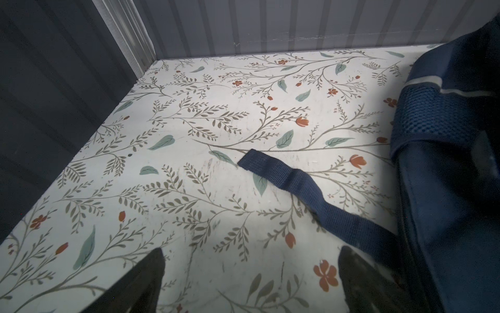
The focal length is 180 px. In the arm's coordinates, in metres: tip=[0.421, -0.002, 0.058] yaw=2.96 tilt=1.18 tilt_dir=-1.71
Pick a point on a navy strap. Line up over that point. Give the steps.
Navy strap: pixel (367, 236)
Spot straight below the gripper: (254, 273)
Error right in the image ≈ 0.086 m
Error up in the image ≈ 0.019 m
Image right, in the arm's axes = (cos(yaw), sin(yaw)) = (cos(2.96), sin(2.96)) = (-0.984, 0.181)
Image up, in the arm's axes = (-sin(yaw), cos(yaw)) = (-0.181, -0.984)
Move = error right × image right + error up × image up = 0.086 × (-0.984, 0.181) + 0.019 × (-0.181, -0.984) = (-0.088, -0.003) m
Goal = tip + move = (0.421, -0.002) + (-0.088, -0.003) = (0.333, -0.005) m
Length of the move = √((-0.088)² + (-0.003)²) = 0.088 m
Lined up before moving (within 0.02 m)? 0.088 ≥ 0.02, so no
